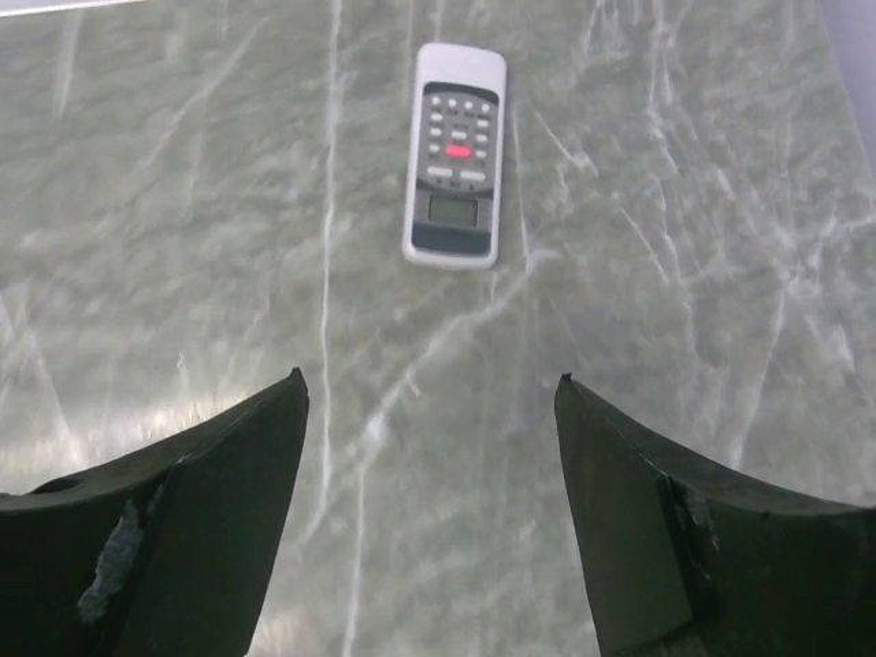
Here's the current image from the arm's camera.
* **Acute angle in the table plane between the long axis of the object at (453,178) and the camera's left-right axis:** 87 deg
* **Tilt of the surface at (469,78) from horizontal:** 3 deg
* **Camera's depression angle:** 80 deg
